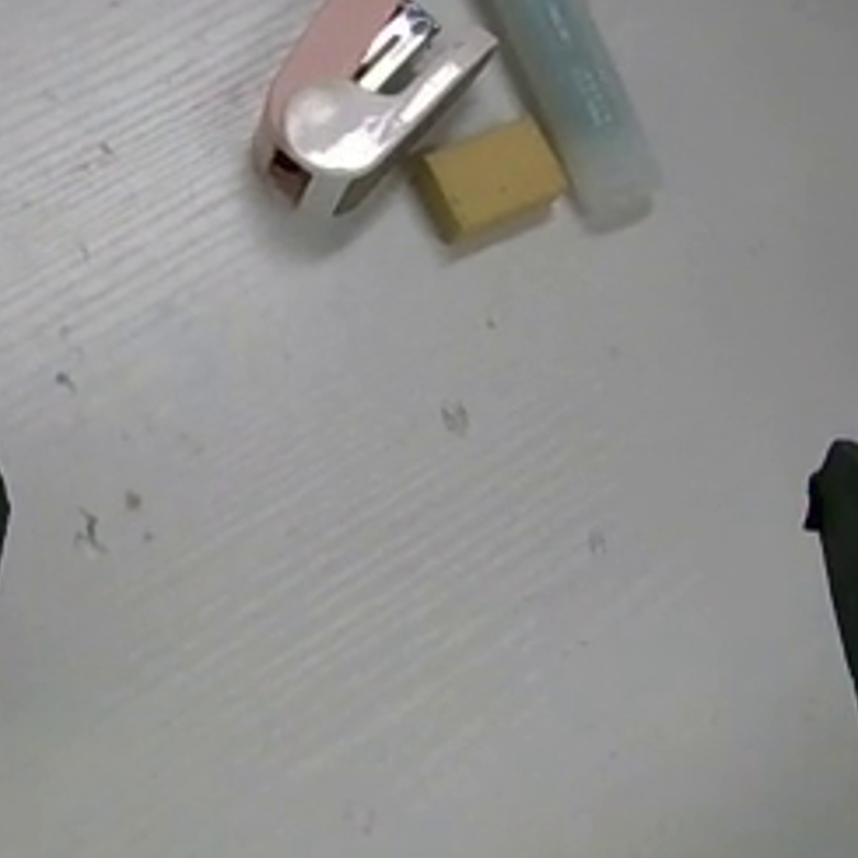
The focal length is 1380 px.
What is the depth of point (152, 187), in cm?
32.6
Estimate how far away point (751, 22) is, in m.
0.393
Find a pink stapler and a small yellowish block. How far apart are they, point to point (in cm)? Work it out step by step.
Pink stapler: at (376, 64), depth ≈ 32.9 cm
Small yellowish block: at (495, 180), depth ≈ 34.1 cm
Gap across the image ≈ 3.9 cm
Depth gap = 34.1 − 32.9 = 1.2 cm
Distance = √(gap across the image² + depth gap²) = √(3.9² + 1.2²) = 4.1 cm
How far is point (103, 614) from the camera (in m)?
0.295
